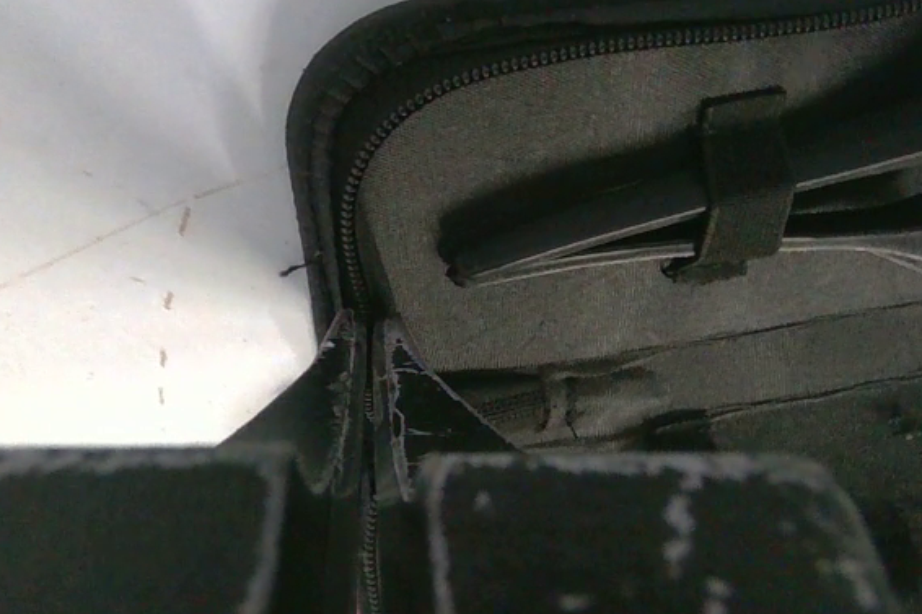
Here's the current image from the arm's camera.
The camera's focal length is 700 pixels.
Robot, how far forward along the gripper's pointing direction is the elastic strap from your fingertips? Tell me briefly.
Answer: 0.010 m ahead.
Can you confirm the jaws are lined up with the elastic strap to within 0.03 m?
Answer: no
